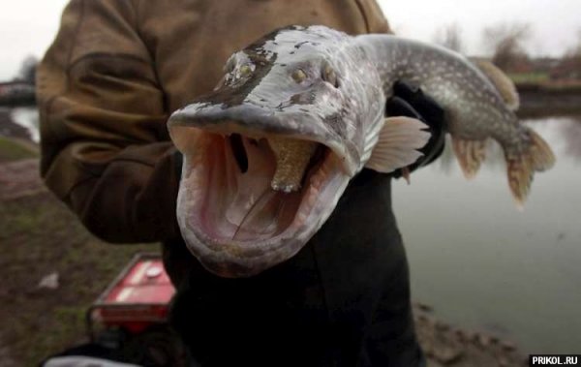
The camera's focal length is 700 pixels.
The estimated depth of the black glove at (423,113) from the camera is 940 mm.
